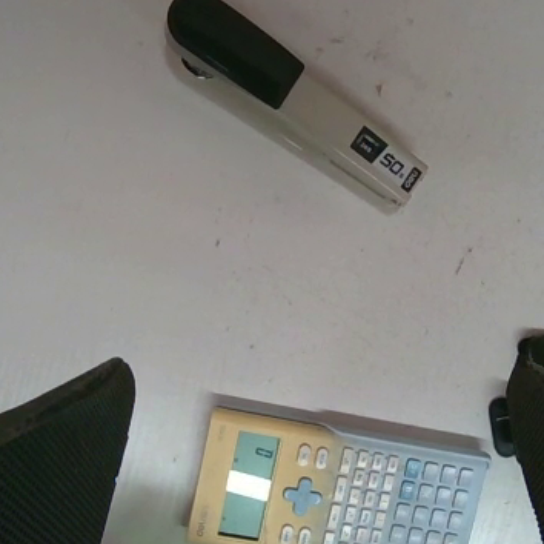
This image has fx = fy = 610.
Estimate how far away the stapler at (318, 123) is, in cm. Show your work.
True size ≈ 14.2 cm
Edge pixels: (168, 15), (412, 191)
Size in pixels = √((412 − 168)² + (191 − 15)²) = 301 px
Distance = focal length × true size / size in pixels = 610 × 14.2 / 301 = 28.8 cm
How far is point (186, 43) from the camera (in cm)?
27.0
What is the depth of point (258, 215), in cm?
33.5
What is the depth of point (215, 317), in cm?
33.6
